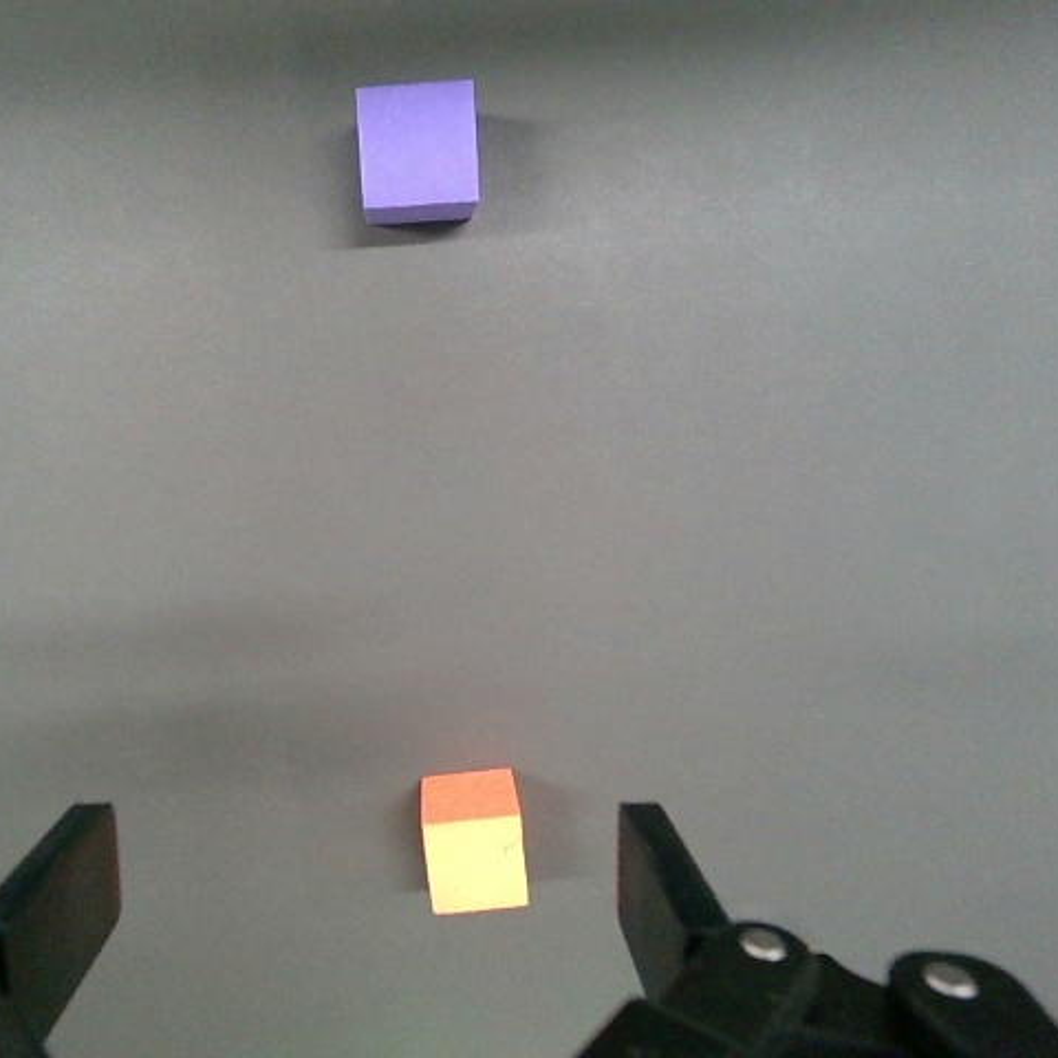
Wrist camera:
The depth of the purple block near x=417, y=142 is 44 cm.
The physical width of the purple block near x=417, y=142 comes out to 6 cm.
